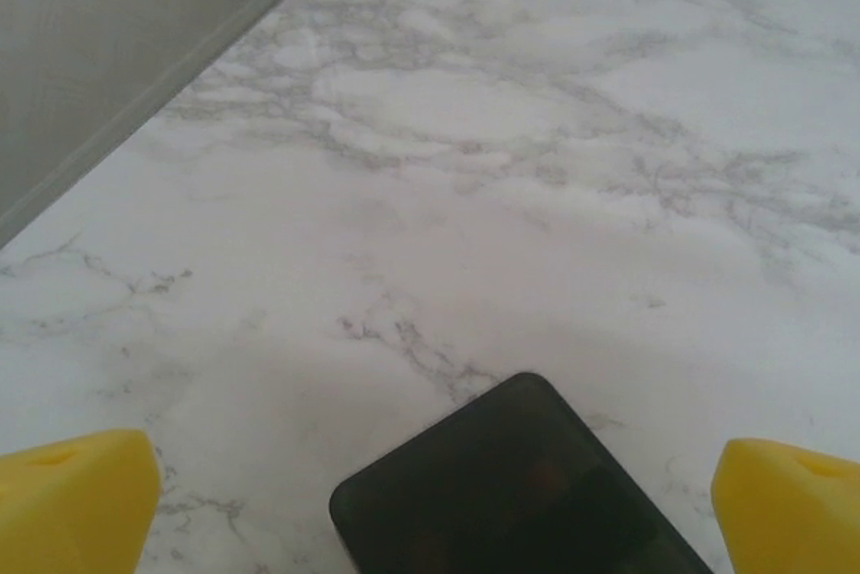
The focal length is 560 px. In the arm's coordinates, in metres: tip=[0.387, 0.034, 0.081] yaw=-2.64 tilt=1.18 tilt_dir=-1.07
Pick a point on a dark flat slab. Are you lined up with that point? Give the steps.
Dark flat slab: pixel (526, 521)
Spot straight below the gripper: (434, 538)
Gap right in the picture: about 0.021 m
Gap up in the picture: about 0.003 m
Picture right, in the arm's axes = (cos(yaw), sin(yaw)) = (cos(-2.64), sin(-2.64)) = (-0.877, -0.481)
Picture up, in the arm's axes = (-sin(yaw), cos(yaw)) = (0.481, -0.877)
Move = gap right * picture right + gap up * picture up = 0.021 * (-0.877, -0.481) + 0.003 * (0.481, -0.877) = (-0.017, -0.013) m
Goal = tip + move = (0.387, 0.034) + (-0.017, -0.013) = (0.370, 0.021) m
Distance to move = sqrt((-0.017)^2 + (-0.013)^2) = 0.021 m
Lined up (within 0.02 m)? 0.021 >= 0.02, so no
